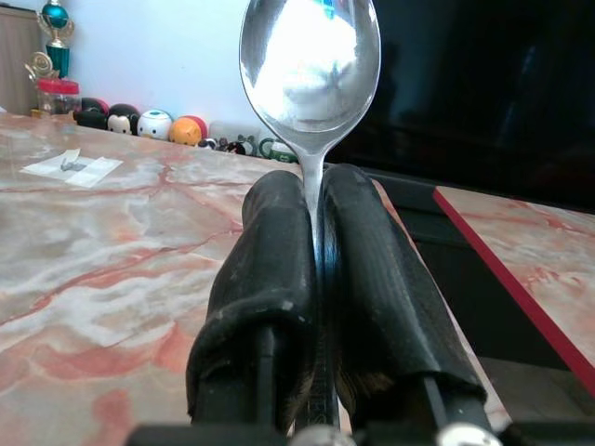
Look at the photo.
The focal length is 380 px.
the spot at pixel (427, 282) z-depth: 3 in
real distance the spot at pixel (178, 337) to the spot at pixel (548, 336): 13 in
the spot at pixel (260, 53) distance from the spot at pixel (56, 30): 54 in
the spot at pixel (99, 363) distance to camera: 9 in
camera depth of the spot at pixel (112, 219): 16 in
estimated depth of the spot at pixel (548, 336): 14 in
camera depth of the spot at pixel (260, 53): 4 in
